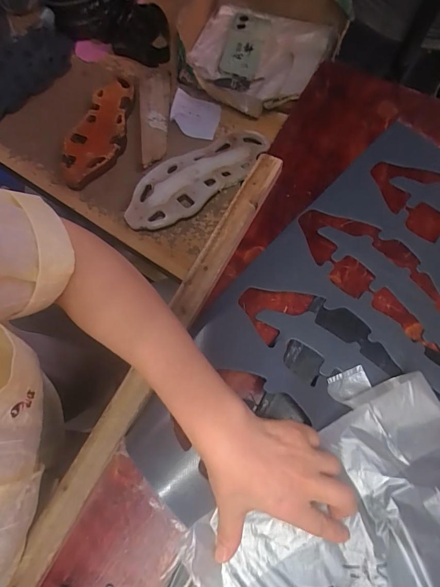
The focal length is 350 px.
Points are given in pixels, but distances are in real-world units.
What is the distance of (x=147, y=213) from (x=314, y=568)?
1.789 feet

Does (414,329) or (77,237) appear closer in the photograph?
(77,237)

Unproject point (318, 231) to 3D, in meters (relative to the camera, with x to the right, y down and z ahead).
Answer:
(0.128, -0.081, 0.464)

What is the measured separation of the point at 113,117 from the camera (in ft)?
2.296

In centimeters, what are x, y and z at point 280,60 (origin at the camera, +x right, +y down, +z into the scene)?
(12.2, -47.3, 71.9)

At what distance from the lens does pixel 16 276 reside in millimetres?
241

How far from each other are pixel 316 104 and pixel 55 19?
25.17 inches

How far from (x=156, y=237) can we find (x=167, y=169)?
0.132 m

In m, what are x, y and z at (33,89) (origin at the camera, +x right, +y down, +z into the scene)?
(-0.382, -0.418, 0.727)

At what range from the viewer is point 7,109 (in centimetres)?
73.2

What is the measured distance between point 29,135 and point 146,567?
0.743 m

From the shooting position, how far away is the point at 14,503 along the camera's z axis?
277 millimetres

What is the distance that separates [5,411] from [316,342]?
1.019 feet

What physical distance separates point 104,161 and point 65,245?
460 millimetres

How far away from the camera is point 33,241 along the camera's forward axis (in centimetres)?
25.5

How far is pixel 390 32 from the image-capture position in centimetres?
85.2

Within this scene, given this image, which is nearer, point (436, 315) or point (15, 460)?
point (15, 460)

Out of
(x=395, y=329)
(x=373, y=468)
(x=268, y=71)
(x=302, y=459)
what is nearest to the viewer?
(x=302, y=459)

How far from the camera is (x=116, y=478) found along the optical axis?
14.95 inches

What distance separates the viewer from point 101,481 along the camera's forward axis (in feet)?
1.240

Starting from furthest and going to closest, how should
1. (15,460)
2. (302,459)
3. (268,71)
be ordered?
(268,71) > (302,459) > (15,460)

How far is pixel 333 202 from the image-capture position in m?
0.470

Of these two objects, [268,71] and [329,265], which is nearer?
[329,265]
